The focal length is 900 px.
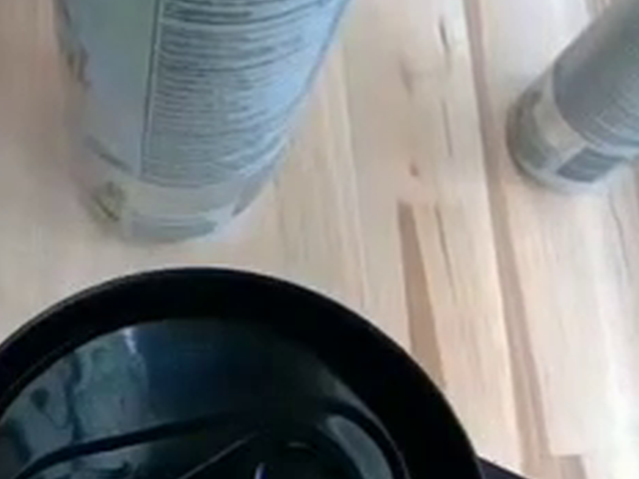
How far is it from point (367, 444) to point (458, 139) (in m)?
0.373

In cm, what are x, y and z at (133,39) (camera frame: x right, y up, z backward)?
(-3.1, 3.3, -14.9)

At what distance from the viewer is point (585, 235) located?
0.450 meters

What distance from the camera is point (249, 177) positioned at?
0.213 m

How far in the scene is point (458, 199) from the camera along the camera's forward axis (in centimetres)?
44.1

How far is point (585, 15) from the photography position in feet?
1.601

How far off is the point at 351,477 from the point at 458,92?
38.8 centimetres

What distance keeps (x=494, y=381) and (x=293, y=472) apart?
343 millimetres

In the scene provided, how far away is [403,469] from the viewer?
0.088 m

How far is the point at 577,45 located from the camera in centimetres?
40.1

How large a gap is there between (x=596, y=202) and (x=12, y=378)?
1.331 feet

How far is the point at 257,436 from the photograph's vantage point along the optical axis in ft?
0.281

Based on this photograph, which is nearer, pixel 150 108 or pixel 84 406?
pixel 84 406

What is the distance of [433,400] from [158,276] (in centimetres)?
2.9

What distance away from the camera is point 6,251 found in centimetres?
23.7

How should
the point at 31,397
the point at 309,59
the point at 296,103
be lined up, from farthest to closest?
the point at 296,103 → the point at 309,59 → the point at 31,397

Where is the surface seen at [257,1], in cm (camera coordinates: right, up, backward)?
(-1.0, 3.5, -13.7)

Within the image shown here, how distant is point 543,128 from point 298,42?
28.8 cm

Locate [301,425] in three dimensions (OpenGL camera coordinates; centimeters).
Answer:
(-0.2, -1.8, -8.7)

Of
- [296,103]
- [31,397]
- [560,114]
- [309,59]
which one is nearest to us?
[31,397]

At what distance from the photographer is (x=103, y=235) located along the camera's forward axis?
0.245 m

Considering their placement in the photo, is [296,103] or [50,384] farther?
[296,103]

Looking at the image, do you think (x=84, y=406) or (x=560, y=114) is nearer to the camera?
(x=84, y=406)
